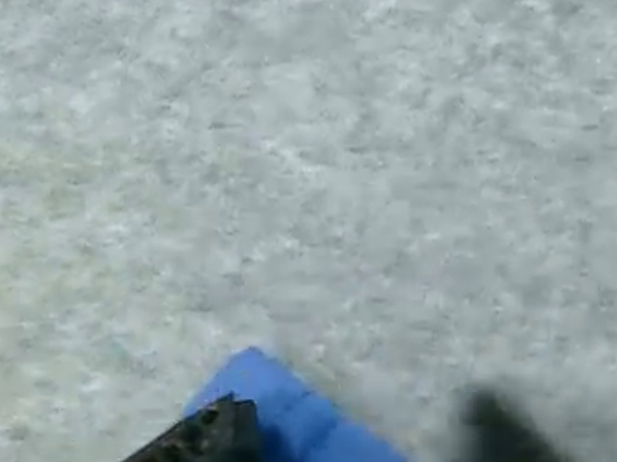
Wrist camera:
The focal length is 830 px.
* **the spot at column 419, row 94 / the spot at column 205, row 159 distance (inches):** 2
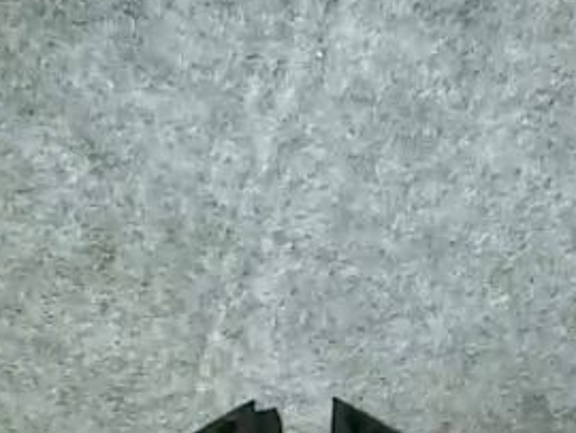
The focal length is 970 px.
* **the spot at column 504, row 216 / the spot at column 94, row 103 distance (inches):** 3
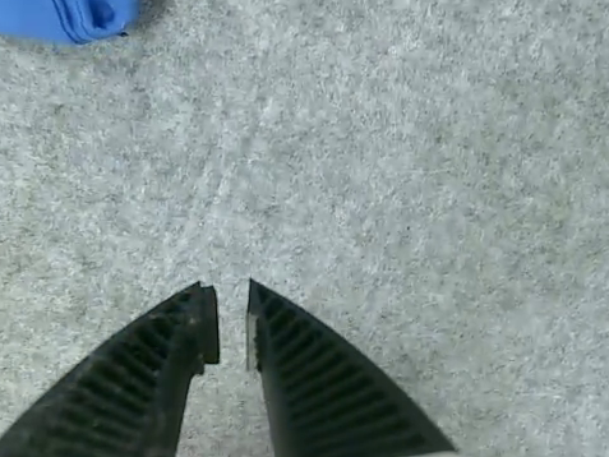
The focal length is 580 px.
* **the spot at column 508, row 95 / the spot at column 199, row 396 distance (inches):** 7
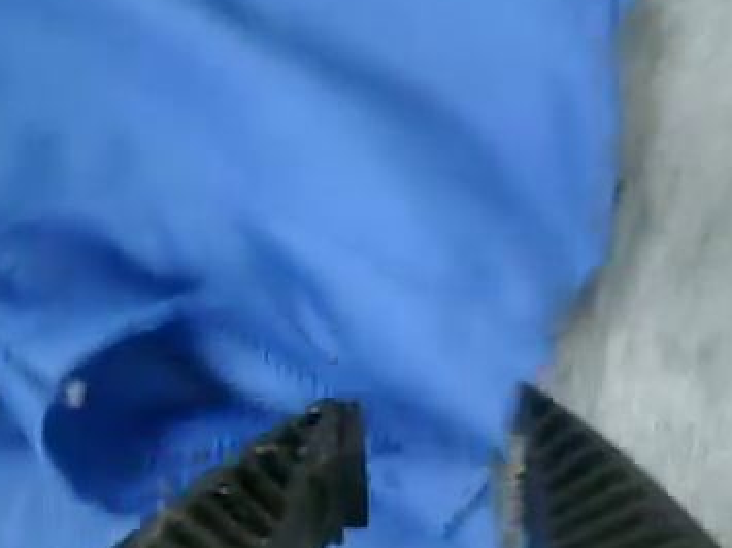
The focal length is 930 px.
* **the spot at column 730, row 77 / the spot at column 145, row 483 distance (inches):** 6
